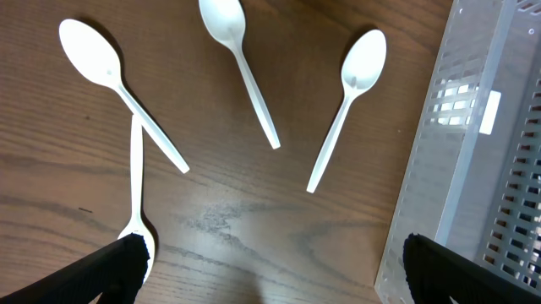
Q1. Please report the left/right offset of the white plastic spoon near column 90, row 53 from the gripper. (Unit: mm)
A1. 166 mm to the left.

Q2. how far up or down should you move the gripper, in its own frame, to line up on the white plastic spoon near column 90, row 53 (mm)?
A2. 44 mm up.

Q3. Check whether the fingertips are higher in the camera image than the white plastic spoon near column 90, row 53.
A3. No.

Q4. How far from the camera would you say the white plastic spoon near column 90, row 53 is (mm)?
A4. 247 mm.

